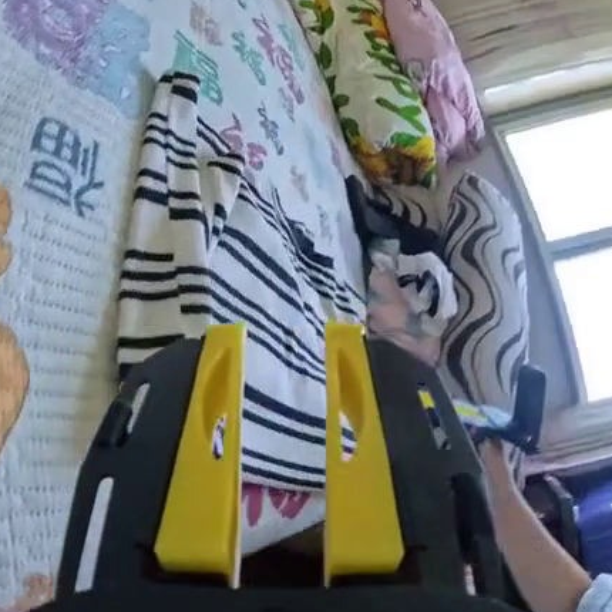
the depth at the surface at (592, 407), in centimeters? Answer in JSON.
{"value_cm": 115}
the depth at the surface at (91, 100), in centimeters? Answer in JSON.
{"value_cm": 27}
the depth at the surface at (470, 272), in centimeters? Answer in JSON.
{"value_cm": 101}
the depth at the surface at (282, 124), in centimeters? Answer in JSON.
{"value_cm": 67}
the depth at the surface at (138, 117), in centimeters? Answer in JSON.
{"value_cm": 31}
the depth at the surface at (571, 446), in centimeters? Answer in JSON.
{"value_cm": 104}
